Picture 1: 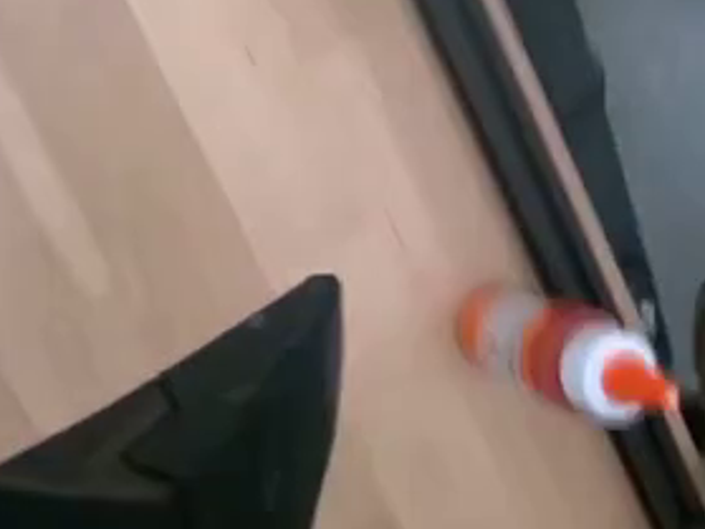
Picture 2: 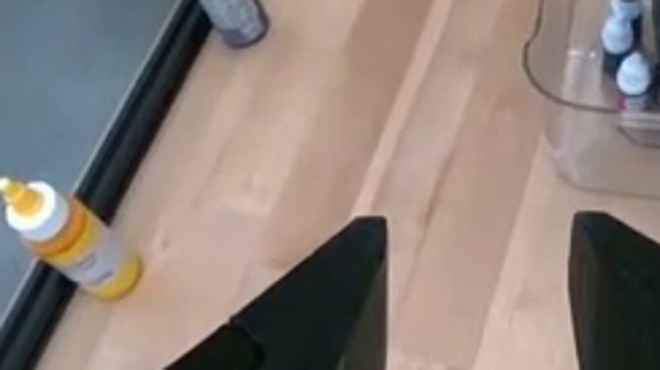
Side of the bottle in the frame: left.
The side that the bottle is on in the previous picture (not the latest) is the right.
